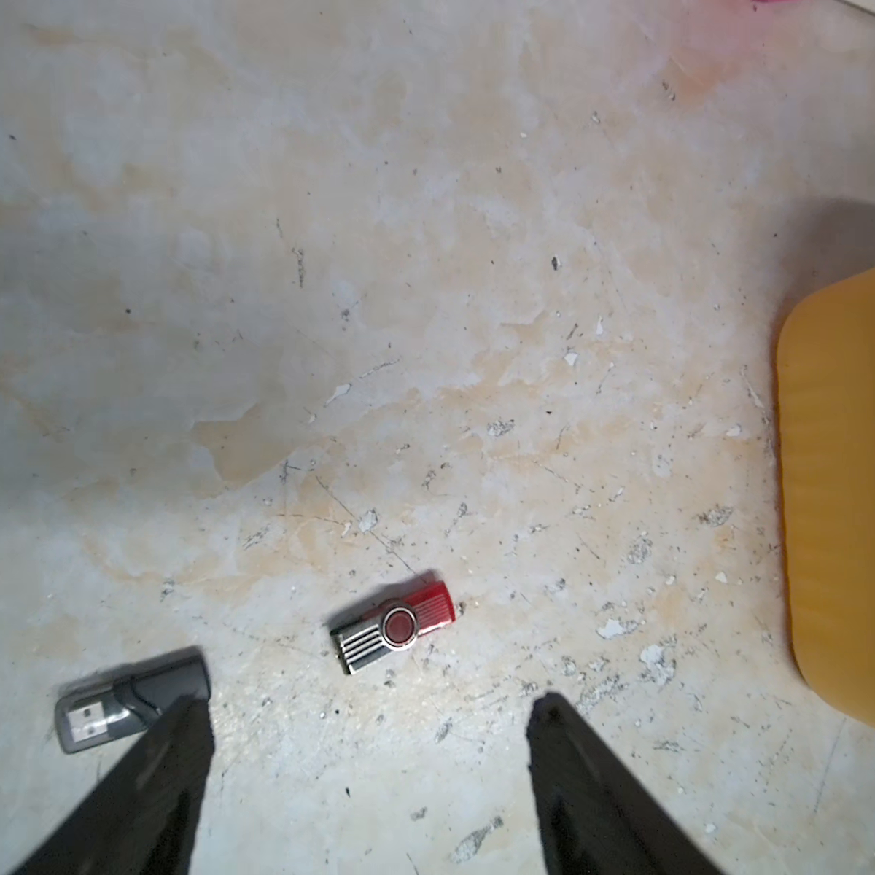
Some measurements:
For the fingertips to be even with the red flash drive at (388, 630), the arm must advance 9.0 cm.
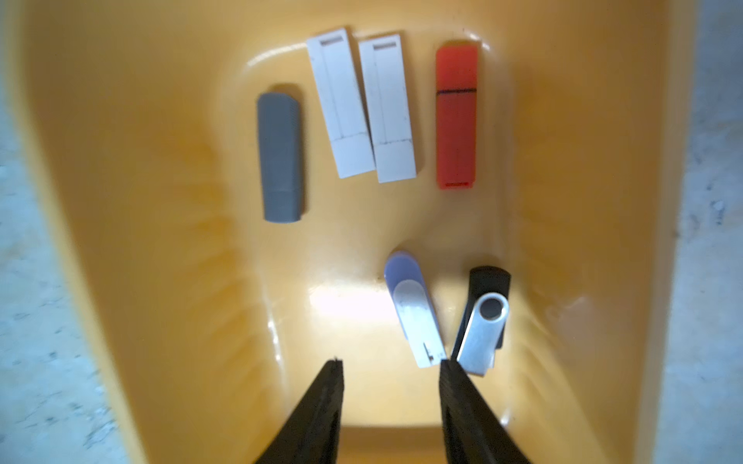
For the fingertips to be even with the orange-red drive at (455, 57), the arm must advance 6.0 cm.
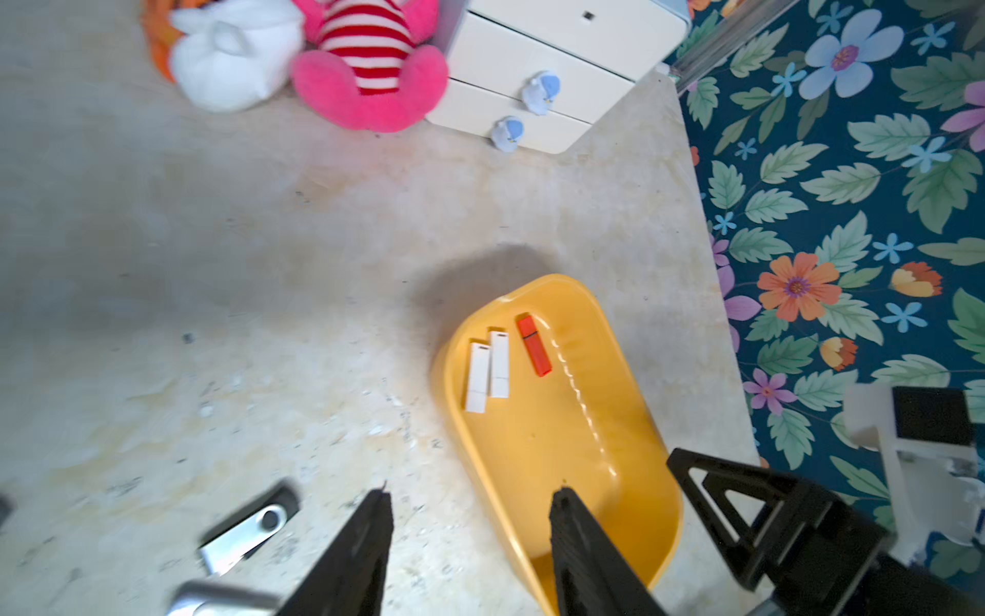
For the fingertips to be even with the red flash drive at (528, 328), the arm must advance 22.7 cm.
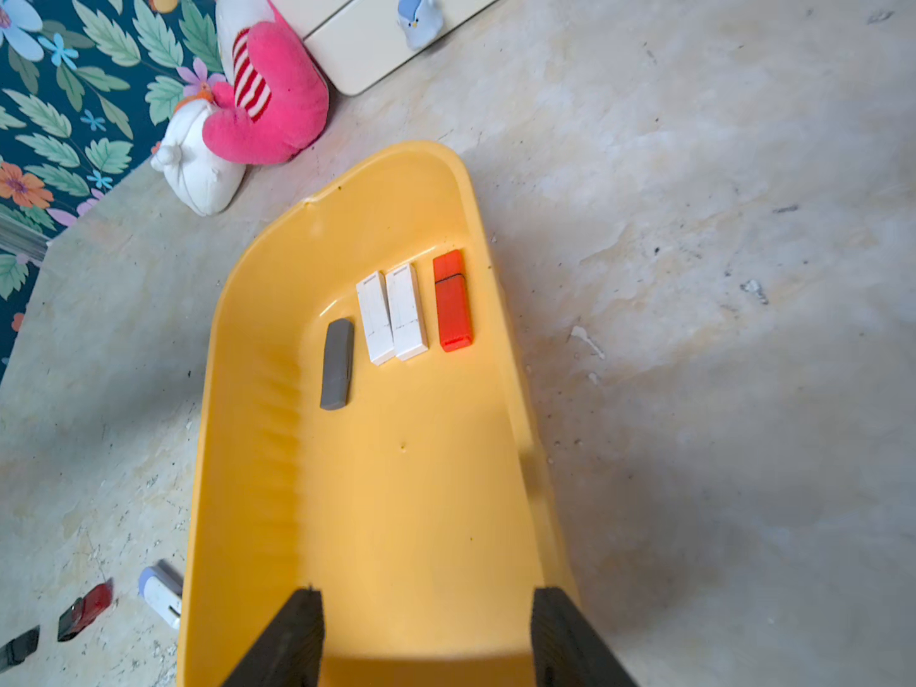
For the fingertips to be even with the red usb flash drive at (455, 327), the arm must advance 14.3 cm.
